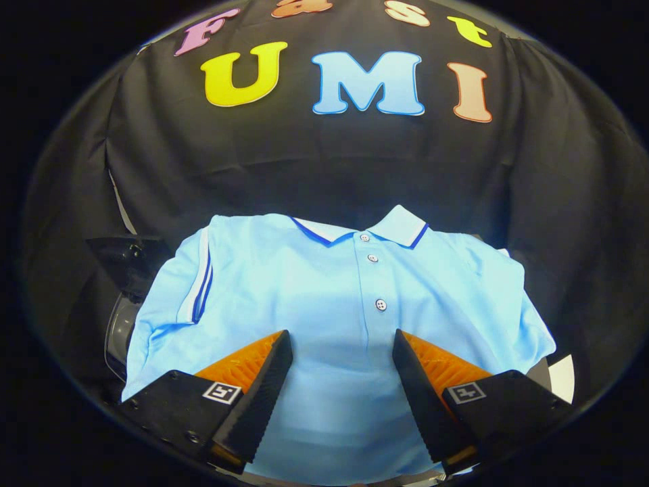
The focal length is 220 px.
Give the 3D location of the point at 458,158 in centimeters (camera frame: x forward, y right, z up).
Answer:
(61.9, 45.5, 35.0)

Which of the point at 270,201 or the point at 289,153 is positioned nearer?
the point at 289,153

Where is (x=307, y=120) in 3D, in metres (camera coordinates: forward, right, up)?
(0.633, -0.067, 0.469)

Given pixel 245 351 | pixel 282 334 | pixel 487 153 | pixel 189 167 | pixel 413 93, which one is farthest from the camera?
pixel 189 167

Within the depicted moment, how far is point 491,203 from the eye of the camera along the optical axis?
66.3cm

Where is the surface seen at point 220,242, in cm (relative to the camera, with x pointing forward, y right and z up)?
(22.0, -11.3, 0.2)

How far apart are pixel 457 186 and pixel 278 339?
82.7 cm

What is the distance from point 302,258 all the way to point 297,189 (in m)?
0.660

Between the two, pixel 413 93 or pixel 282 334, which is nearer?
pixel 282 334

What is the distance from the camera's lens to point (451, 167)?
25.51 inches

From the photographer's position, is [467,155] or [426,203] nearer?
[467,155]

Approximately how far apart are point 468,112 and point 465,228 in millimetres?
549

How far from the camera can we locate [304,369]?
0.122m

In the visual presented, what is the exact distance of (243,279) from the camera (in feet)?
0.610

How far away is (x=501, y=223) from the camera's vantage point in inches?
25.38

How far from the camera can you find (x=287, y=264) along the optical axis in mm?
195

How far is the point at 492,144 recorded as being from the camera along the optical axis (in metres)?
0.538

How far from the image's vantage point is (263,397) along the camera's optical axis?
0.253 feet

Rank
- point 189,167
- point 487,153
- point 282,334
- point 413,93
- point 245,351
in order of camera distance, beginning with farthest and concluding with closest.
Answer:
point 189,167 → point 487,153 → point 413,93 → point 282,334 → point 245,351

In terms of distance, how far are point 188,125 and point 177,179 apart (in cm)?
25.2

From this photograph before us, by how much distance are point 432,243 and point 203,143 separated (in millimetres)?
841

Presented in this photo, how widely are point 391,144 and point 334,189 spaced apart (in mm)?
275

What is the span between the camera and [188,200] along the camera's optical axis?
77.5cm
